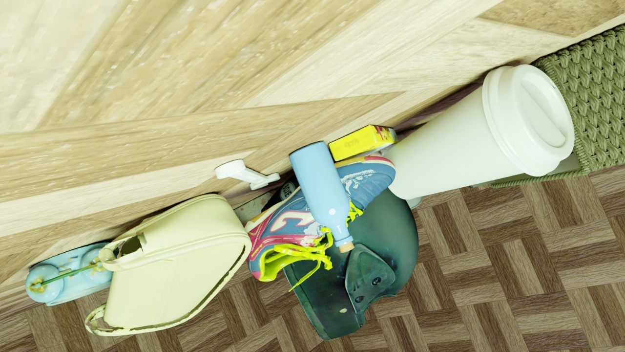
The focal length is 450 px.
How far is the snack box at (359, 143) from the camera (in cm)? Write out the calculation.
Edges: (331, 155), (393, 130)
Real size across the line of sight ~ 9.4 cm
Apparent size = sqrt((393 - 331)**2 + (155 - 130)**2) = 67 px
Depth = focal length * real size / apparent size = 450 * 9.4 / 67 = 63.1 cm
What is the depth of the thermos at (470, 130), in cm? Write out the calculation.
Edges: (384, 154), (572, 120)
Real size across the line of sight ~ 24.4 cm
Apparent size = sqrt((572 - 384)**2 + (154 - 120)**2) = 191 px
Depth = focal length * real size / apparent size = 450 * 24.4 / 191 = 57.5 cm
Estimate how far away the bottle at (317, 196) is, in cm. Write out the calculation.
Edges: (306, 146), (348, 251)
Real size across the line of sight ~ 13.5 cm
Apparent size = sqrt((348 - 306)**2 + (251 - 146)**2) = 113 px
Depth = focal length * real size / apparent size = 450 * 13.5 / 113 = 53.8 cm
